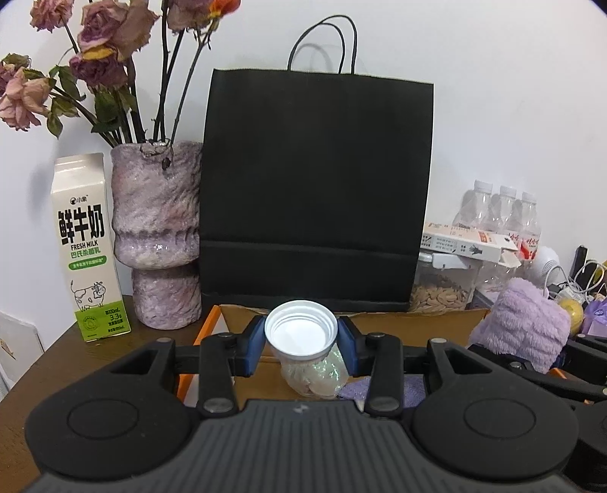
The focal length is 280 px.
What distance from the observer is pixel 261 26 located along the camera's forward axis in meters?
0.325

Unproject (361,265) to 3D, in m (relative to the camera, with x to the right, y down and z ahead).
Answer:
(0.068, 0.014, 0.319)

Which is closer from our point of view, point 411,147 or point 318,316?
point 318,316

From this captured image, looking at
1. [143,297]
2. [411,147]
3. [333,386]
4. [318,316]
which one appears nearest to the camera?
[318,316]

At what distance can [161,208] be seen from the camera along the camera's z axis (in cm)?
28.5

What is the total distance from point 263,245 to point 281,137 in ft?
0.393

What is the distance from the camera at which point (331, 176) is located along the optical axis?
0.293m

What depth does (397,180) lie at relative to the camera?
288 mm

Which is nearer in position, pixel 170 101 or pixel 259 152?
pixel 259 152

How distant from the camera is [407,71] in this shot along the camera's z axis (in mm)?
352

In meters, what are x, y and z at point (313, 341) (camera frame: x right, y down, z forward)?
(0.005, 0.043, 0.133)

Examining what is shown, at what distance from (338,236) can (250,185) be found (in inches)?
4.37

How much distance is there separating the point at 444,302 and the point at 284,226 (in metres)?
0.237

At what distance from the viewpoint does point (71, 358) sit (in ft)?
0.805

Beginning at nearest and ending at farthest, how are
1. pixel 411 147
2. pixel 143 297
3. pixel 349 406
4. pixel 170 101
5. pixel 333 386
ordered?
pixel 349 406 → pixel 333 386 → pixel 411 147 → pixel 143 297 → pixel 170 101

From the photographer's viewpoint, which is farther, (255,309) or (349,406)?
(255,309)

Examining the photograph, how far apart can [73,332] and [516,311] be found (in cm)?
48.6

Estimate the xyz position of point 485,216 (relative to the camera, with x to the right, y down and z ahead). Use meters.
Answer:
(0.311, -0.062, 0.405)

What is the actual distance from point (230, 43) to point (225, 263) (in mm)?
330

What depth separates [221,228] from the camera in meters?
0.308

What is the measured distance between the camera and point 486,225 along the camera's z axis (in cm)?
40.0

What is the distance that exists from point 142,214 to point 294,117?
198 mm

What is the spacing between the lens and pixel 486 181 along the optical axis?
406mm
